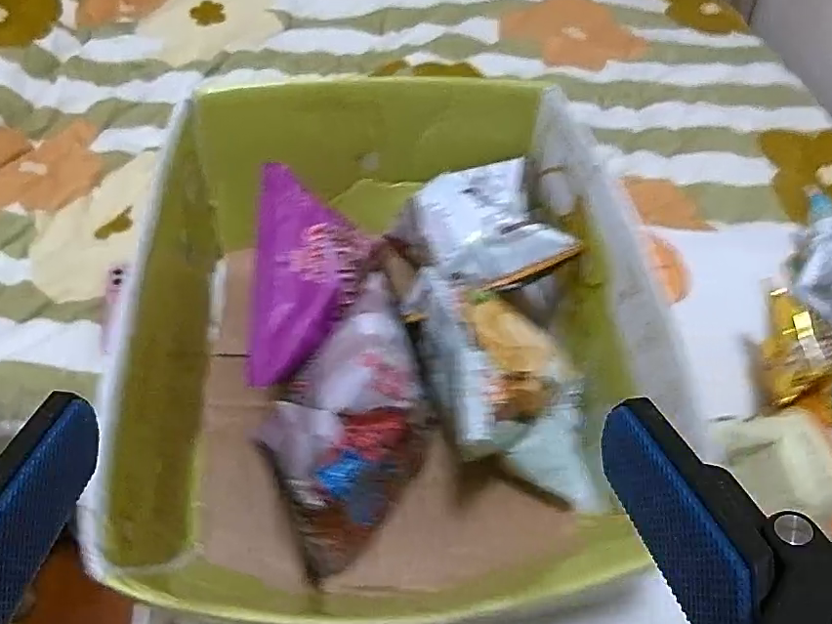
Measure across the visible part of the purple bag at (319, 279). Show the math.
True span ~ 5.9 cm
Opposite edges: (251, 274), (360, 283)
Span in pixels = sqrt((360 - 251)**2 + (283 - 274)**2) = 109 px
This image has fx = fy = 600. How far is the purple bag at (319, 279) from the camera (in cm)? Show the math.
Depth = focal length * true span / span in pixels = 600 * 5.9 / 109 = 32.5 cm
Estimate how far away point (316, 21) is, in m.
1.10
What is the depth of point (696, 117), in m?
0.87
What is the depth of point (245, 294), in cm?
41.5
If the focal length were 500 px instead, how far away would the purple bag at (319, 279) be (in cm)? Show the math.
Depth = focal length * true span / span in pixels = 500 * 5.9 / 109 = 27.1 cm
